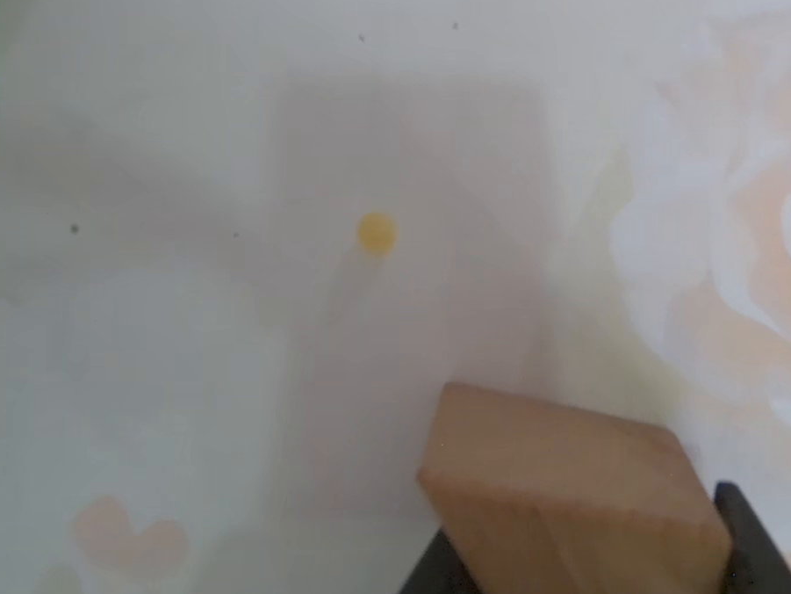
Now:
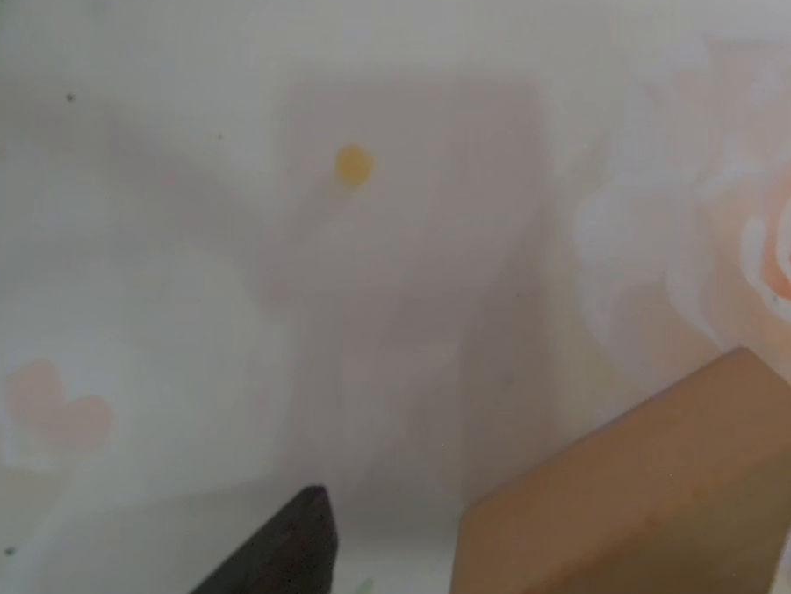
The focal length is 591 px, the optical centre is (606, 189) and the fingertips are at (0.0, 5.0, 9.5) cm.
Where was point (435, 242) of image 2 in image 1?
[472, 292]
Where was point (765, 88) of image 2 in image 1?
[779, 61]
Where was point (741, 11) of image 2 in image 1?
out of view
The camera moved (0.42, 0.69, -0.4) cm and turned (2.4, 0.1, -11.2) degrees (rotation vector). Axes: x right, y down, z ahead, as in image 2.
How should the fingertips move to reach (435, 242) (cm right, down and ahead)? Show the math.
Match in image 1: (472, 292)
Lens distortion: small, but non-square pixels can throw off triangulation
Estimated depth ≈ 10.2 cm
Right of the camera = (x - centre x) × depth / focal length = (435 - 606) × 10.2 / 591 = -3.0 cm
Down from the camera = (y - centre y) × depth / focal length = (242 - 189) × 10.2 / 591 = 0.9 cm
From the fingertips = (right, down, depth) - fingertips = (-3.0, 0.9, 10.2) - (0.0, 5.0, 9.5) = (-3.0, -4.1, 0.7) cm
If I closed now, would that point be between the fingertips? no
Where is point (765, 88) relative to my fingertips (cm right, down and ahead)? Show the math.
Match in image 1: (779, 61)
Lens distortion: small
With the camera's turn undone = (779, 61) rotated by (-2.4, -0.1, 11.2) degrees = (796, 122)
Shift in y = 122 - 88 = 34 px
Pixels from centre = 122 - 189 = -67 px
Depth = (focal length × move down - pixels from centre × move ahead) / shift = (591 × 0.69 - (-67) × (-0.4)) / 34 = (407.79 - 26.8) / 34 = 380.99 / 34 = 11.2 cm
Right of the camera = (x - centre x) × depth / focal length = (765 - 606) × 11.2 / 591 = 3.0 cm
Down from the camera = (y - centre y) × depth / focal length = (88 - 189) × 11.2 / 591 = -1.9 cm
From the fingertips = (right, down, depth) - fingertips = (3.0, -1.9, 11.2) - (0.0, 5.0, 9.5) = (3.0, -6.9, 1.7) cm
If I closed now, would that point be between the fingertips? no
